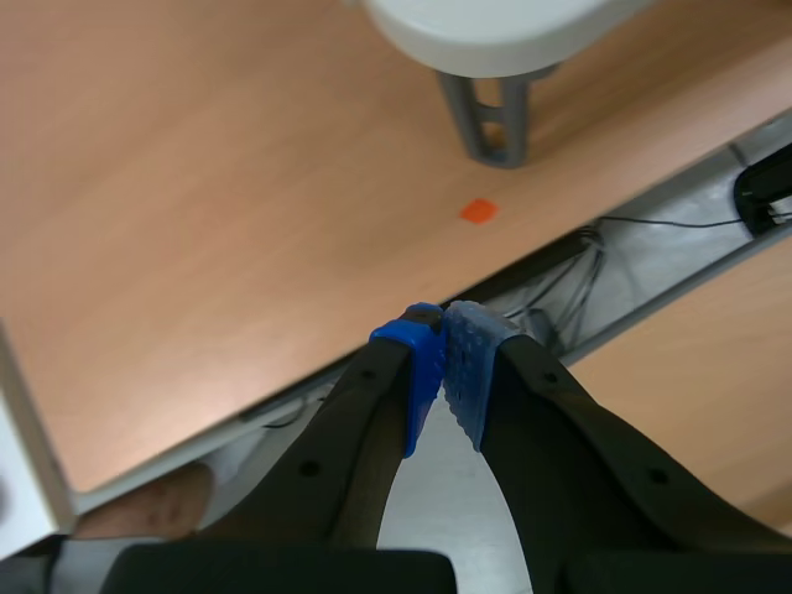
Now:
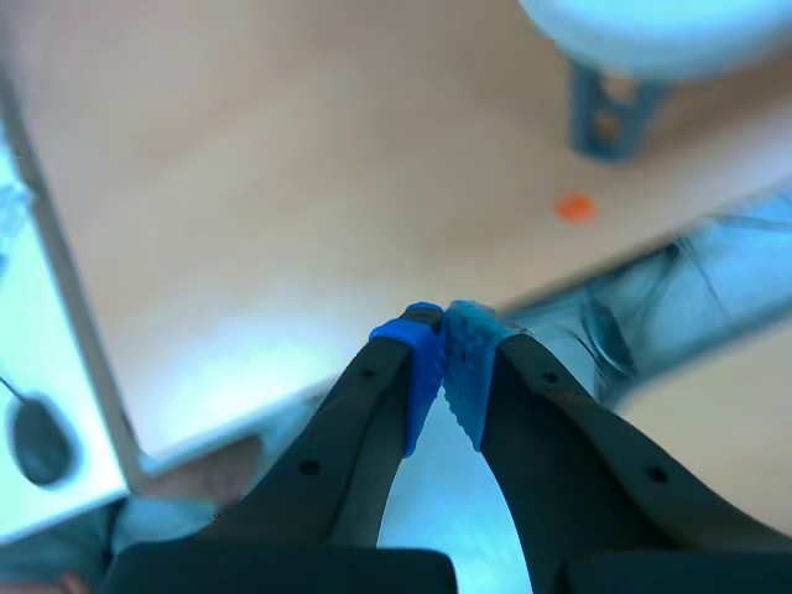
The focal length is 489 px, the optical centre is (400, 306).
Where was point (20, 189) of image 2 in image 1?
out of view
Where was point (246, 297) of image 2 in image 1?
[173, 323]
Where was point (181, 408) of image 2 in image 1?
[112, 442]
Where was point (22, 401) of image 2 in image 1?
out of view
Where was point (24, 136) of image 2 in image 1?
out of view
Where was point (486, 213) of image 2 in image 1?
[399, 223]
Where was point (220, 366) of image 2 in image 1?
[151, 395]
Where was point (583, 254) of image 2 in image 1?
[490, 255]
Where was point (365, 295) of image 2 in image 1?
[290, 311]
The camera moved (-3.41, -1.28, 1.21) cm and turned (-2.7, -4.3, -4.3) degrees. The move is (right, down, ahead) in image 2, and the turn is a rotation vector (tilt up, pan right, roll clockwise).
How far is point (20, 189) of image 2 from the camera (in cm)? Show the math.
In image 1: out of view, so can't triangulate
Depth ≈ 54.8 cm
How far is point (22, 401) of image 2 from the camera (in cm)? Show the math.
In image 1: out of view, so can't triangulate
Depth ≈ 54.8 cm
